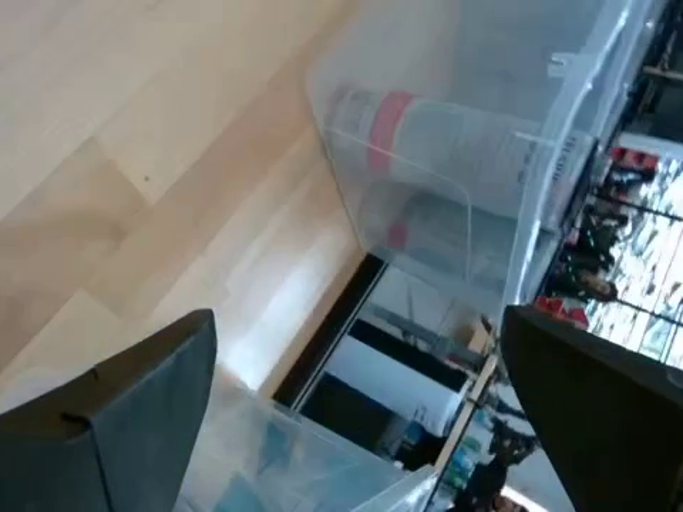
Query: Between the spot at (263, 317) and the spot at (258, 32), which is nearer the lens?
Result: The spot at (258, 32).
Query: Determine the distance from the spot at (355, 282) to the spot at (302, 233).
Result: 12.2cm.
Query: How much is the distance from the spot at (181, 49) to the spot at (258, 32)?
Result: 5.1cm.
Query: What's the 3D distance the spot at (283, 275) to the spot at (437, 128)?
Result: 14.9cm.
Query: Say which is nearer to the lens: the spot at (437, 128) or the spot at (302, 233).
Result: The spot at (437, 128).
